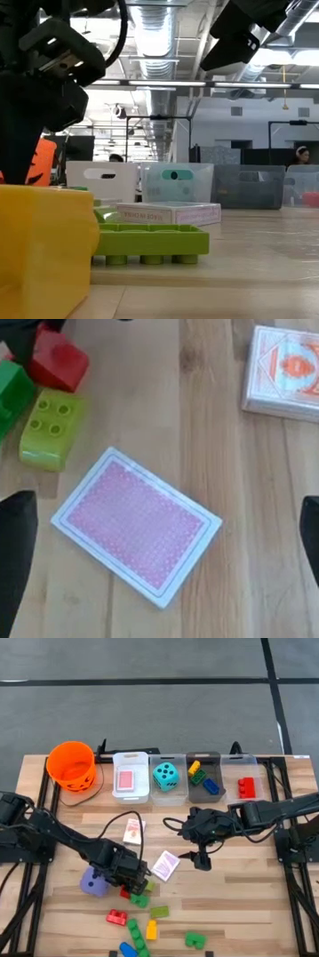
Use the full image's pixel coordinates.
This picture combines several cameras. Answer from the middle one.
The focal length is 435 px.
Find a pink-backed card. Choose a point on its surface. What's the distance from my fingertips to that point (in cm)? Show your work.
Where the fingertips would meet: pixel (171, 510), depth ≈ 10.9 cm
Pink-backed card: pixel (136, 522), depth ≈ 27.9 cm
Forward = object depth - fingertip depth = 27.9 - 10.9 = 17.0 cm
Right of the fingertips ≈ -0.6 cm
Down from the fingertips ≈ 3.6 cm
Total distance = sqrt(forward^2 + right^2 + down^2) = sqrt(17.0^2 + (-0.6)^2 + 3.6^2) = 17.4 cm
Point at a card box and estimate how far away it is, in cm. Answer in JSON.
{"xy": [312, 375], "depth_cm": 31.3}
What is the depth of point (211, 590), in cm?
27.6
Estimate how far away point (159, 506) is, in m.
0.28
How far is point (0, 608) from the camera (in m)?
0.09
